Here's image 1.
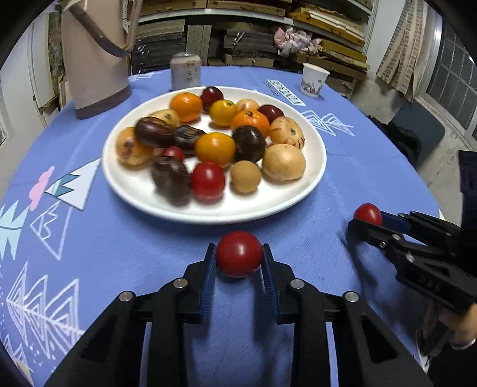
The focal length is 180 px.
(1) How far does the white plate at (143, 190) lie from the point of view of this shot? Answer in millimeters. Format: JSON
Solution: {"estimate_mm": 154}
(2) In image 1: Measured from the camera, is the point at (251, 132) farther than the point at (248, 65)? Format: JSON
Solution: {"estimate": false}
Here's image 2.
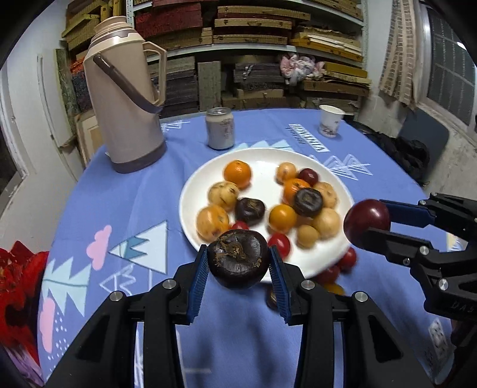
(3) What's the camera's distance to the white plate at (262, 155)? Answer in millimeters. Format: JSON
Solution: {"estimate_mm": 346}
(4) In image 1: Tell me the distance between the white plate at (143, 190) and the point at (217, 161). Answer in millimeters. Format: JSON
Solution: {"estimate_mm": 75}
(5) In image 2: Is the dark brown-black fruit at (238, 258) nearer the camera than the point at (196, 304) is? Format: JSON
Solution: {"estimate": false}
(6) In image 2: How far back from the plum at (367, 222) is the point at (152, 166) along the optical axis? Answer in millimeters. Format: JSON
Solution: {"estimate_mm": 283}
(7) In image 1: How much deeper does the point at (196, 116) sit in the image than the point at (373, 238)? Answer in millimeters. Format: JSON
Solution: {"estimate_mm": 108}
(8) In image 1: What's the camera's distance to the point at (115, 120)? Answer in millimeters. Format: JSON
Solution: {"estimate_mm": 257}
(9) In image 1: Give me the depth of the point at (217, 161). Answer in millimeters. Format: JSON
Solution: {"estimate_mm": 163}
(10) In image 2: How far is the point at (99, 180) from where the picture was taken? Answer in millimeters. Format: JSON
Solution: {"estimate_mm": 363}
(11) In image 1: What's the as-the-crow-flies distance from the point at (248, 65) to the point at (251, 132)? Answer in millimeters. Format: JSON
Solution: {"estimate_mm": 1282}
